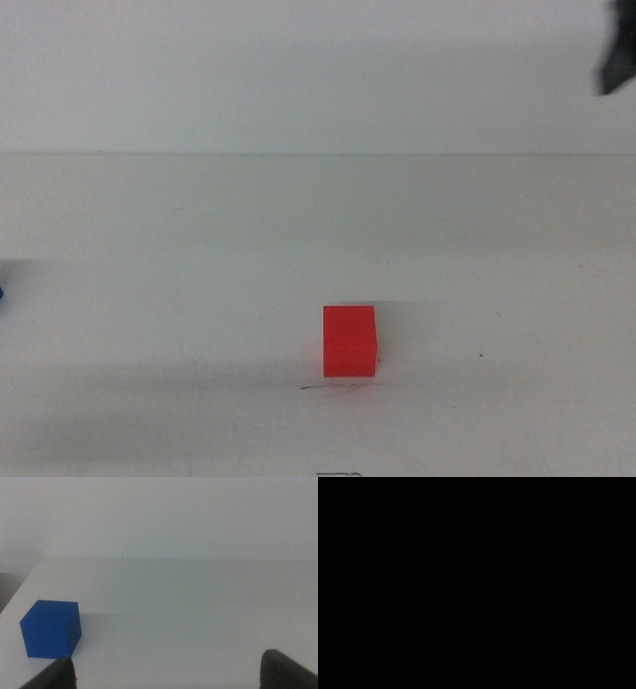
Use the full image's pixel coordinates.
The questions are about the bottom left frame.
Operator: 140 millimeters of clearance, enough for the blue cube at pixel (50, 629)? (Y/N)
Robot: Y
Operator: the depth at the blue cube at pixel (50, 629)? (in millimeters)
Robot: 344
